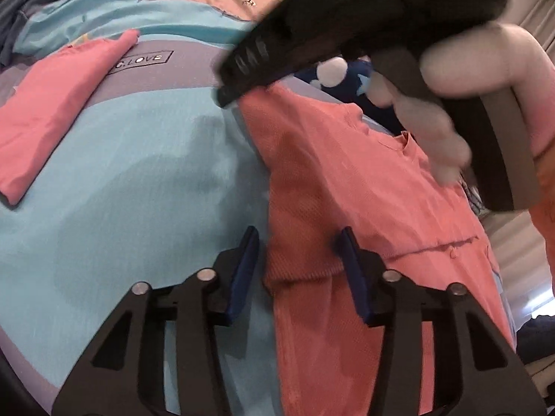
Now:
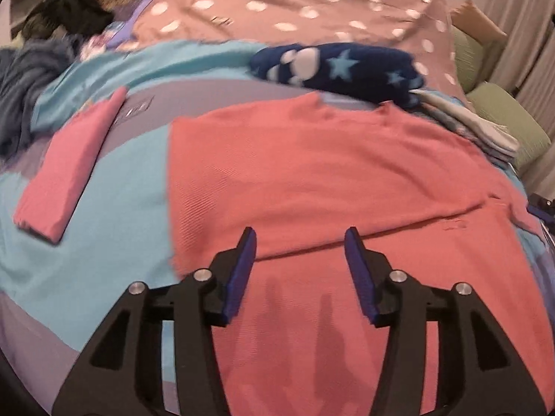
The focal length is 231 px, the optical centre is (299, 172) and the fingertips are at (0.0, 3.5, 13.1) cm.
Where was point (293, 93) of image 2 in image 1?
[329, 98]
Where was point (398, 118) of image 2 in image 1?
[414, 150]
